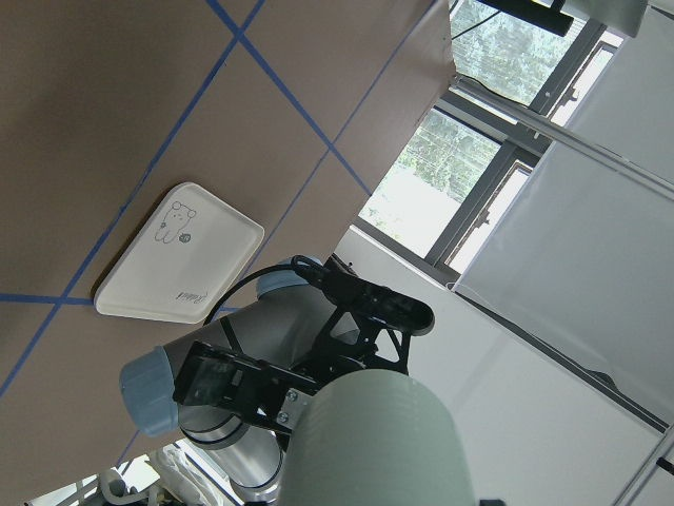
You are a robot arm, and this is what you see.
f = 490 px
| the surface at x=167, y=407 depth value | 446 mm |
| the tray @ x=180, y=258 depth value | 769 mm |
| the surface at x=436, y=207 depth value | 2708 mm |
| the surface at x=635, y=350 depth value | 2274 mm |
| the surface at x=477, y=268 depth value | 2507 mm |
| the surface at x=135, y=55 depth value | 496 mm |
